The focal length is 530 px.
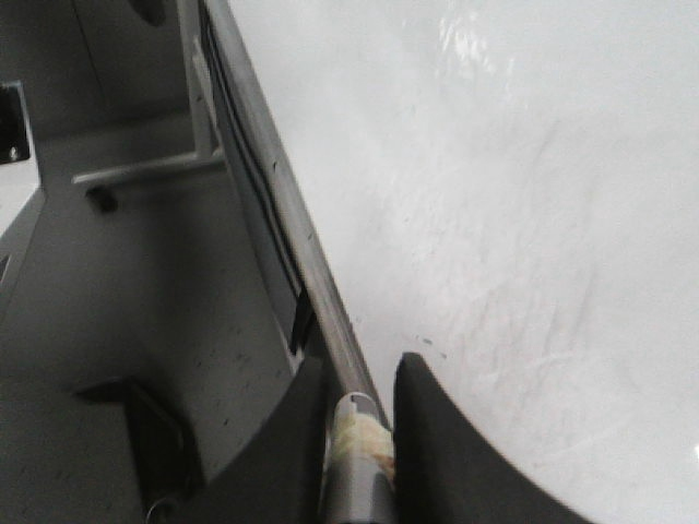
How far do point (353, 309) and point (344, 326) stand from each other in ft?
0.040

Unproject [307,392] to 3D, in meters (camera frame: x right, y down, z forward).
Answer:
(-0.008, 0.025, 0.094)

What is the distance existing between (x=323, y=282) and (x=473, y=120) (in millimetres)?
133

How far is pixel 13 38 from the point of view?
103.2 cm

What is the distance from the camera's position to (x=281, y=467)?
72 mm

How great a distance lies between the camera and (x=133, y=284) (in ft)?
4.040

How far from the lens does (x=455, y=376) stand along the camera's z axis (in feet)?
0.930

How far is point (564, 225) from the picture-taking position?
26.0 cm

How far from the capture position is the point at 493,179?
28.3cm

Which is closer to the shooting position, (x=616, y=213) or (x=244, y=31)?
(x=616, y=213)

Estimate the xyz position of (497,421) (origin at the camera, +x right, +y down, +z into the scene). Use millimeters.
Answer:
(72, 86, 269)

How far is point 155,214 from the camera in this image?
1298mm

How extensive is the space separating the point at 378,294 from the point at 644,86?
0.170m

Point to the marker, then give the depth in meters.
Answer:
(358,457), 0.089 meters

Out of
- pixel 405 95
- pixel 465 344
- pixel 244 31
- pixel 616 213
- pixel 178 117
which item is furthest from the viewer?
pixel 178 117

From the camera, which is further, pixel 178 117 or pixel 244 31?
pixel 178 117

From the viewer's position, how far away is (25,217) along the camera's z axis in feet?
1.478

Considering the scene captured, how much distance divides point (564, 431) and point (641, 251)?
3.54 inches
